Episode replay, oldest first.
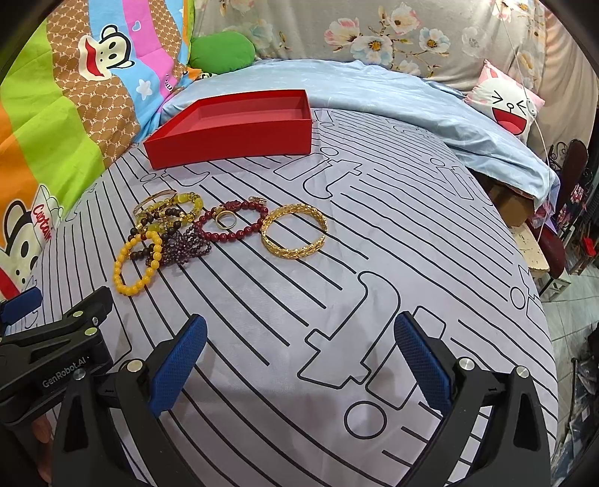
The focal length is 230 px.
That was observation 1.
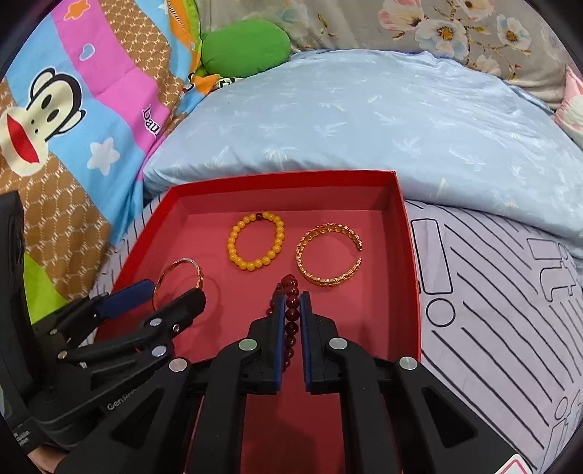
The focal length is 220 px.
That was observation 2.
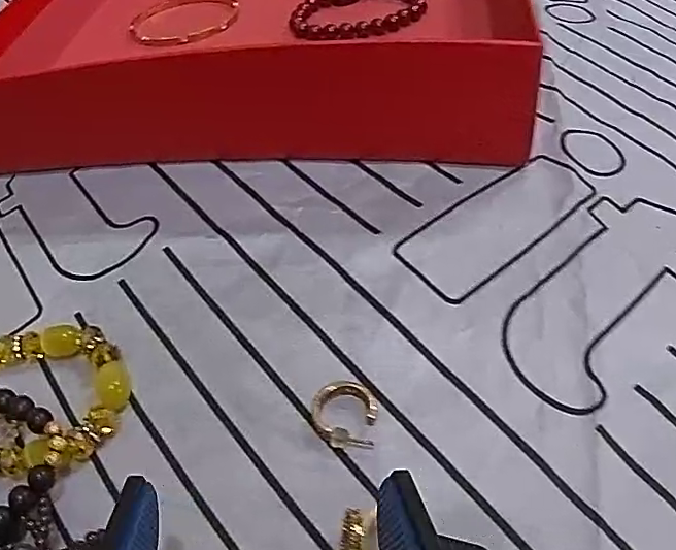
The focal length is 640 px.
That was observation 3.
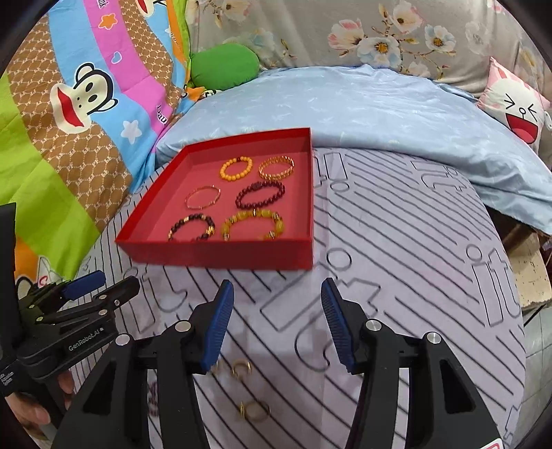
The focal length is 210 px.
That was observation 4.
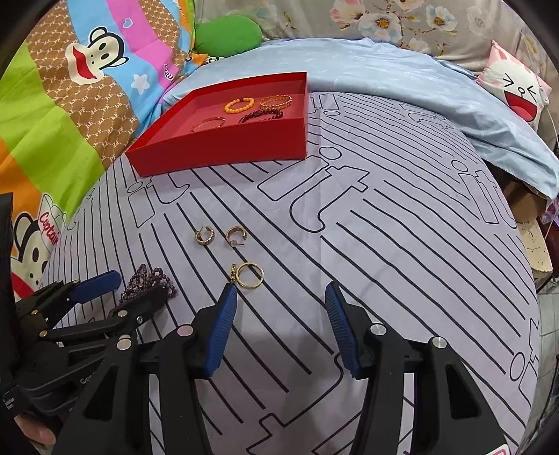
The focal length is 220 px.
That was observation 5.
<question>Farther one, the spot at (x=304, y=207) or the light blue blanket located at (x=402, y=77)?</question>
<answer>The light blue blanket located at (x=402, y=77).</answer>
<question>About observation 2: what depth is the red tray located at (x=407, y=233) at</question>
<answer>132 millimeters.</answer>
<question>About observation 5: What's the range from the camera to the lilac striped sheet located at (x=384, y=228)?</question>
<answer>162 millimeters.</answer>
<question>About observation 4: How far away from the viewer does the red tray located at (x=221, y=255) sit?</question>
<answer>198 millimeters.</answer>
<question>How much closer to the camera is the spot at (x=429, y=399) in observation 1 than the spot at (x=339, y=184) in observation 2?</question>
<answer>126 millimeters.</answer>
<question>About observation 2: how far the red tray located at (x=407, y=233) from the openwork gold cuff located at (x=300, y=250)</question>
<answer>93 millimeters.</answer>
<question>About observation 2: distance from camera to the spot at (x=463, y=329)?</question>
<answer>126 millimeters.</answer>
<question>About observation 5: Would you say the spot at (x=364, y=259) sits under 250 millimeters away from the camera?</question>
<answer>Yes.</answer>
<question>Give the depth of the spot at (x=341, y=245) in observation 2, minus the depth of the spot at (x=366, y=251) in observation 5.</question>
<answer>40 millimeters.</answer>
